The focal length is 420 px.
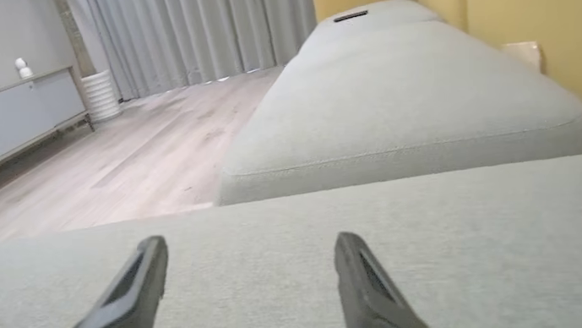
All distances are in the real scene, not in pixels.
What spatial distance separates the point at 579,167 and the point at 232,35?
3675 mm

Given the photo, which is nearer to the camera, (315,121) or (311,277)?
(311,277)

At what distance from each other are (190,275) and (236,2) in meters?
3.686

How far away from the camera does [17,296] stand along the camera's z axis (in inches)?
13.57

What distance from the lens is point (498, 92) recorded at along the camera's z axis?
2.168ft

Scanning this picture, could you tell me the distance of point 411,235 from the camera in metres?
0.309

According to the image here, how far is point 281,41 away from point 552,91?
10.801ft

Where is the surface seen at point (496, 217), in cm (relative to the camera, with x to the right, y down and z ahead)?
(14.7, 3.9, 31.3)

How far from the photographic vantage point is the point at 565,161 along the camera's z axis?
0.394 meters

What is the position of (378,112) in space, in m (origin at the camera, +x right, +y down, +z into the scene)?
(0.132, -0.076, 0.672)

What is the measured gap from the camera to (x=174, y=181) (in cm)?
166.6

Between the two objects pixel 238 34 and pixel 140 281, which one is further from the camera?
pixel 238 34

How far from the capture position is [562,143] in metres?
0.570

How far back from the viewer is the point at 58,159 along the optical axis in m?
2.502

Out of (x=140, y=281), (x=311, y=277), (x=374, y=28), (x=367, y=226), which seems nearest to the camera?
(x=140, y=281)

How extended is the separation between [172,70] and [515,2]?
340.9 cm

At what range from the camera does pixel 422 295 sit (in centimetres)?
24.6

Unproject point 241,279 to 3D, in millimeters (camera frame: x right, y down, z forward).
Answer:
(-36, 84, 296)

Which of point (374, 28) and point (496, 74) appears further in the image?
point (374, 28)

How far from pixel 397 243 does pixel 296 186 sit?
325 millimetres

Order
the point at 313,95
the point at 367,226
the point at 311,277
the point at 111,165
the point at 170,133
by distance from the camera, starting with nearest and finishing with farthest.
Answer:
1. the point at 311,277
2. the point at 367,226
3. the point at 313,95
4. the point at 111,165
5. the point at 170,133

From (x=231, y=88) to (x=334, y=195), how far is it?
9.818 ft

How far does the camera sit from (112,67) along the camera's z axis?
3.996 metres
